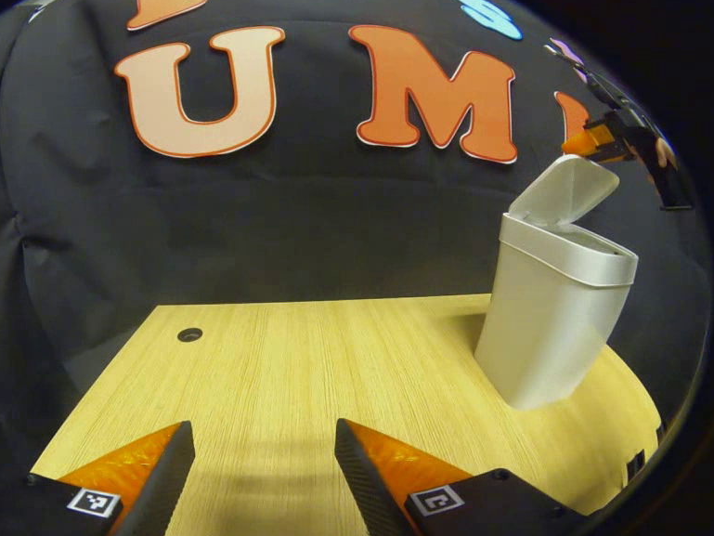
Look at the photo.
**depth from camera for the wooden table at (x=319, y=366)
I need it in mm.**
402

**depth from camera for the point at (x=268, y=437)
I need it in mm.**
265

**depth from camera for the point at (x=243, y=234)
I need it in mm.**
499

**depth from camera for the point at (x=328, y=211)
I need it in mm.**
514

